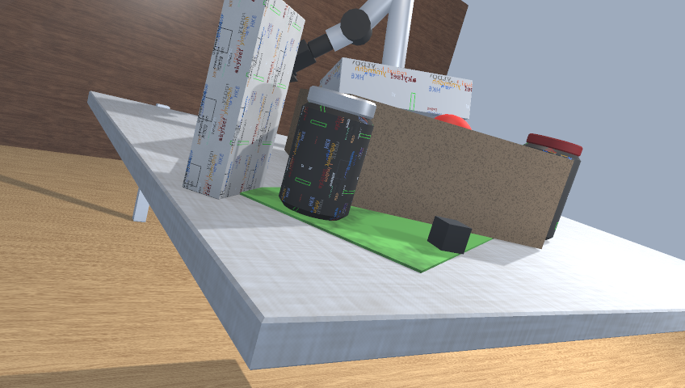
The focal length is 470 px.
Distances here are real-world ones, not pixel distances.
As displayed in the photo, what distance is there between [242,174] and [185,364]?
110.9 centimetres

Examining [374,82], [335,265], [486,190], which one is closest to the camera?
[335,265]

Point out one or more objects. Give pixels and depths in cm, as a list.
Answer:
- box [243,97]: 38.9 cm
- jar [327,154]: 41.1 cm
- block [449,235]: 44.0 cm

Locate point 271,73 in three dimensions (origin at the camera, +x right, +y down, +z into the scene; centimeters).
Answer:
(-6.6, -11.0, 42.8)

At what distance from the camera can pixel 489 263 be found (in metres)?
0.457

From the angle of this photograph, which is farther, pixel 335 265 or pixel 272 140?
pixel 272 140

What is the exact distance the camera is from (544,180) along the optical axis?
584 mm

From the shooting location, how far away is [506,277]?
1.372ft

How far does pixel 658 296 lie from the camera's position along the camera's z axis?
53.0cm

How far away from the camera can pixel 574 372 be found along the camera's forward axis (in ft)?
6.801

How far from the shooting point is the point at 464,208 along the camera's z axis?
1.861ft

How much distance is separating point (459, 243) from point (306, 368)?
120.1cm

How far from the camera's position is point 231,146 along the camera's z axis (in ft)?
1.297

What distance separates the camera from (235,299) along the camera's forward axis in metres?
0.243

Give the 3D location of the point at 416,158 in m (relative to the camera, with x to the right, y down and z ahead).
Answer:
(0.085, -0.040, 0.538)

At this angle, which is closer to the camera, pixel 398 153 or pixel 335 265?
pixel 335 265

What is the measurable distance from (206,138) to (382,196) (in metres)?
0.220

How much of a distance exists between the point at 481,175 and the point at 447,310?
0.302 m
